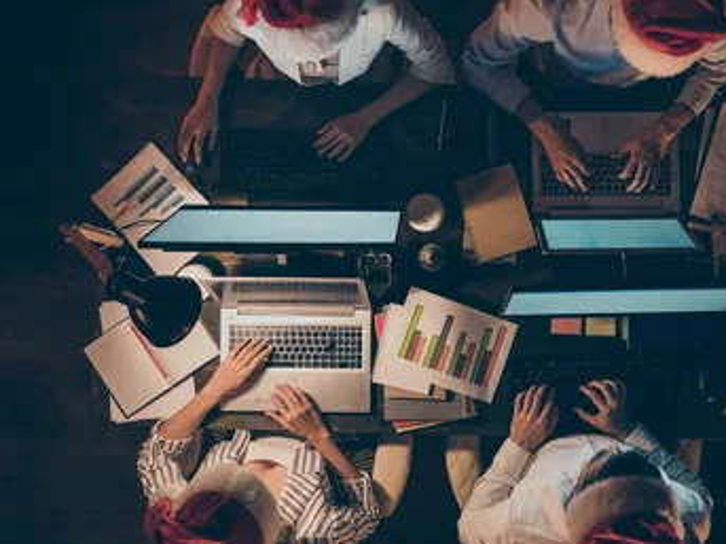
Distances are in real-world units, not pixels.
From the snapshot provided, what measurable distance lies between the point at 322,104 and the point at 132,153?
2.15 ft

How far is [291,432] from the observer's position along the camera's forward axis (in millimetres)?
2383

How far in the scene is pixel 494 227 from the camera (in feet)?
7.19

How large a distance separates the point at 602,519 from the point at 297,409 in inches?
37.6

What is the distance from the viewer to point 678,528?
5.76 feet

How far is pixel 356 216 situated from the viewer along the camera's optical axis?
1.88 metres

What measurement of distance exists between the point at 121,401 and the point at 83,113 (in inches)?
55.8

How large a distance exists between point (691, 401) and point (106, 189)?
2000 millimetres

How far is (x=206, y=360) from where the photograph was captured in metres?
2.35

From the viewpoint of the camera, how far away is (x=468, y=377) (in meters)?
2.21

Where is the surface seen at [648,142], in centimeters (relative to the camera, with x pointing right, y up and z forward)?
(87, 39, 210)

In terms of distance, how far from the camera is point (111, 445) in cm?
317

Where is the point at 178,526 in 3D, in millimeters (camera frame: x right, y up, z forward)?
(-450, -633, 1892)

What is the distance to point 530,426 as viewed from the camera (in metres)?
2.19

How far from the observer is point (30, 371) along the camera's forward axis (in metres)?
3.24

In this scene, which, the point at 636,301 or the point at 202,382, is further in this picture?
the point at 202,382

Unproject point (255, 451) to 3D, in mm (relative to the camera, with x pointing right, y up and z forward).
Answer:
(-333, -570, 2369)

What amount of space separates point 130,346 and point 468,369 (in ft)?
3.49

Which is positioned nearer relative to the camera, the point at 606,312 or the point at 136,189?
the point at 606,312

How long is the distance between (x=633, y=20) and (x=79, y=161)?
7.76 feet
